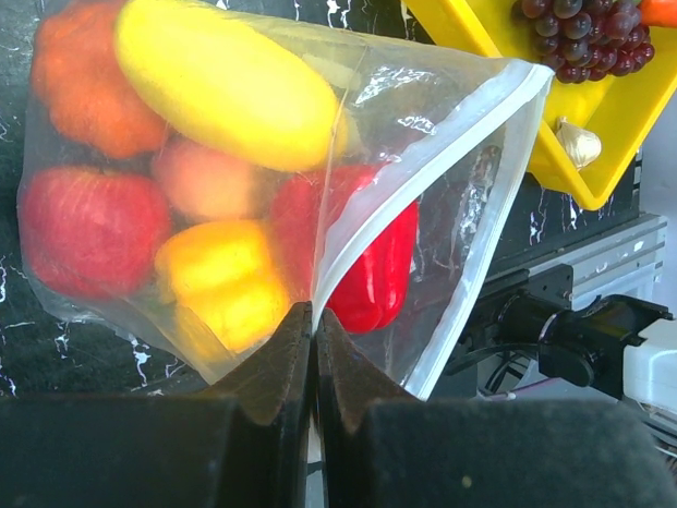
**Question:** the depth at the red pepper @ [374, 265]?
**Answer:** The depth is 9.0 in.

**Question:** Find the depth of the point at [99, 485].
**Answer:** The camera is 1.1 in from the point at [99, 485].

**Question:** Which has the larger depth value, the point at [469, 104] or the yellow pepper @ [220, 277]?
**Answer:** I think the yellow pepper @ [220, 277].

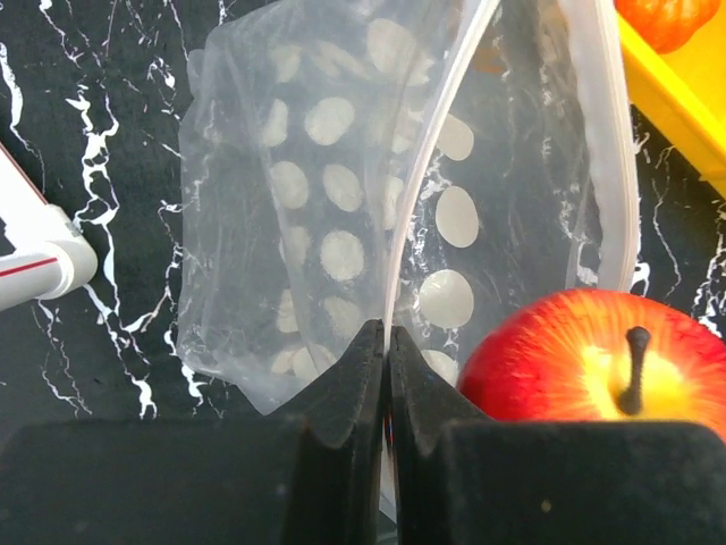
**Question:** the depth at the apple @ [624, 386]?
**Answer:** The depth is 4.1 in.

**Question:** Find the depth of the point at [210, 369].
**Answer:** The camera is 13.9 in from the point at [210, 369].

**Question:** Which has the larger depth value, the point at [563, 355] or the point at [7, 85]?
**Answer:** I think the point at [7, 85].

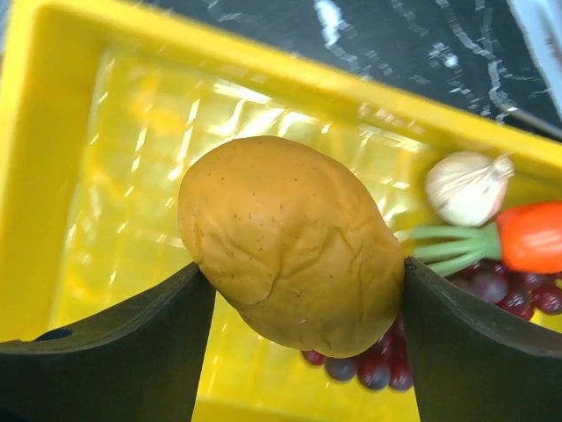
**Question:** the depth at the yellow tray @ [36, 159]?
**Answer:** The depth is 8.3 in.

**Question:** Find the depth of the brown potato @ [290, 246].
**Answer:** The camera is 4.5 in from the brown potato @ [290, 246].

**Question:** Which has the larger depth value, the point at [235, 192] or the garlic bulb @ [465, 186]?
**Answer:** I think the garlic bulb @ [465, 186].

